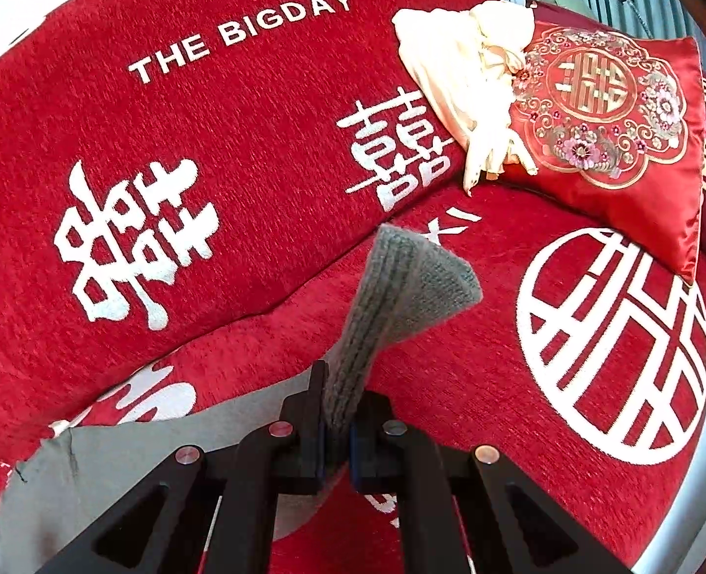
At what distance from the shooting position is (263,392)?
0.24 metres

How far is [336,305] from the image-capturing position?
1.099ft

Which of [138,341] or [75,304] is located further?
[138,341]

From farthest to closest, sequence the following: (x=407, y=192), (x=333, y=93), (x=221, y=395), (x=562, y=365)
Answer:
(x=407, y=192)
(x=333, y=93)
(x=221, y=395)
(x=562, y=365)

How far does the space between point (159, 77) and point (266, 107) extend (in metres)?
0.14

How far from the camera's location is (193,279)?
11.33 inches

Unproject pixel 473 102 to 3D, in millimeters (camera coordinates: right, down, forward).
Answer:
(172, -257, 341)

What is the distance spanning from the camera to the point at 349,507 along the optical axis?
177 millimetres

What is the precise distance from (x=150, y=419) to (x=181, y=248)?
0.621 feet

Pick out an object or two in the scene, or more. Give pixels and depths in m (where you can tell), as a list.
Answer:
- embroidered red cushion (607, 120)
- cream cloth (460, 86): 0.333 m
- red sofa cover (194, 165): 0.271 m

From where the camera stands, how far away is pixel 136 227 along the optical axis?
24.9cm

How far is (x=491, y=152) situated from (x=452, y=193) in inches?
3.47

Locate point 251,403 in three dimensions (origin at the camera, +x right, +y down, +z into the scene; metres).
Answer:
(-0.085, 0.098, 0.232)

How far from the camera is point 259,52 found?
267 mm

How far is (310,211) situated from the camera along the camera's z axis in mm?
331

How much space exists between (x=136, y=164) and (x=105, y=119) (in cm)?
7.6

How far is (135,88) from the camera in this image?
8.52 inches
